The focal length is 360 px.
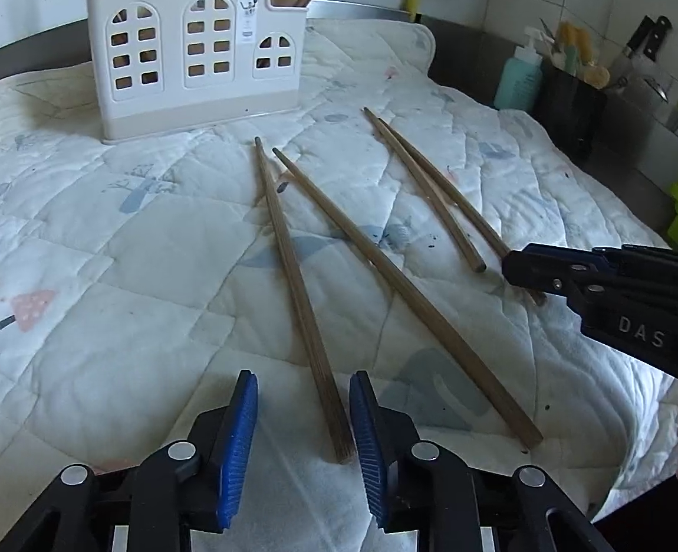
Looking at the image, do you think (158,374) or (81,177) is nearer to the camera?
(158,374)

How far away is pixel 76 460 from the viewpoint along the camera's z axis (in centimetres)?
8.9

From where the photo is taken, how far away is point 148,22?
19.9 centimetres

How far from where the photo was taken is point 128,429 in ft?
0.34

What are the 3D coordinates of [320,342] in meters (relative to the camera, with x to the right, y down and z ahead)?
(-0.007, 0.026, 0.142)

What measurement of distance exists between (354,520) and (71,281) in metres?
0.16

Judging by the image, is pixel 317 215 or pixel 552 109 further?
pixel 552 109

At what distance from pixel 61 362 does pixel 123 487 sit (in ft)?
0.28

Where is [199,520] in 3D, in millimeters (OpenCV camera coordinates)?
(-27, 49, 56)

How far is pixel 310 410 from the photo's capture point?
0.12 metres

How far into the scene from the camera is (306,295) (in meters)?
0.16

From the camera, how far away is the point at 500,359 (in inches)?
5.92

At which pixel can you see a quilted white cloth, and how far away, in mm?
[65,263], 151 mm

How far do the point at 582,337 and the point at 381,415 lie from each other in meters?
0.14

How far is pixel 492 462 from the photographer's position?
0.375ft

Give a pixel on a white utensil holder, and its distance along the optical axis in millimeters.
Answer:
(192, 56), 239 millimeters

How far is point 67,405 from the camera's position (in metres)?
0.10

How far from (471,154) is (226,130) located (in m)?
0.22

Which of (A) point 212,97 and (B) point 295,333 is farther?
(A) point 212,97
